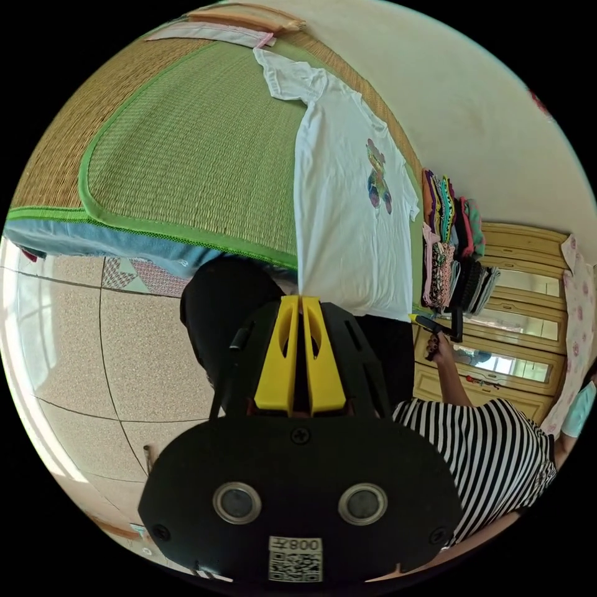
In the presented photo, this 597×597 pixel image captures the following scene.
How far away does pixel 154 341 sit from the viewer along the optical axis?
1.801ft

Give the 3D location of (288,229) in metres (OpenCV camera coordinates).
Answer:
(-0.017, -0.108, 0.240)

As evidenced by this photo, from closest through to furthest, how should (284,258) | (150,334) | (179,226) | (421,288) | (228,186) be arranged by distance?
1. (179,226)
2. (228,186)
3. (284,258)
4. (150,334)
5. (421,288)

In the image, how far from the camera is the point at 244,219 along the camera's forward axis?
0.645 ft

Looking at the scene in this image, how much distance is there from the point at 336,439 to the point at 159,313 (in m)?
0.76

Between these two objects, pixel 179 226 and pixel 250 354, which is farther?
pixel 179 226

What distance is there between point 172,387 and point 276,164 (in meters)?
0.89

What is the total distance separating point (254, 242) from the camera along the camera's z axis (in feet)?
0.69

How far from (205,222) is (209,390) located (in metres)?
0.85

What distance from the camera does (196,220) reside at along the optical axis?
16.0cm

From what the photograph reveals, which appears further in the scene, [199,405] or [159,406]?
[199,405]

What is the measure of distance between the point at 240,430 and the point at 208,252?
7.97 inches

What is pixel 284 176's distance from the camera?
0.736 ft

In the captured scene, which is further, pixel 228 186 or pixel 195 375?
pixel 195 375

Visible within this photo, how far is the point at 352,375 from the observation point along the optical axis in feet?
0.23

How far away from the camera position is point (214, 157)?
15.5 cm

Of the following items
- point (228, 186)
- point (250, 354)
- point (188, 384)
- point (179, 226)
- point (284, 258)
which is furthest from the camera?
point (188, 384)

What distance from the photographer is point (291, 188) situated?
239 millimetres

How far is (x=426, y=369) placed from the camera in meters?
1.40

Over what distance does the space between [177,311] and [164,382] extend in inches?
13.12

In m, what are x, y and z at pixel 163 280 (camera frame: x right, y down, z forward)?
(-0.528, -0.092, 0.550)

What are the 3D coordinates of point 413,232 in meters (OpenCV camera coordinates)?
(0.503, -0.323, 0.648)

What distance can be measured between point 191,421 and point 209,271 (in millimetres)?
919
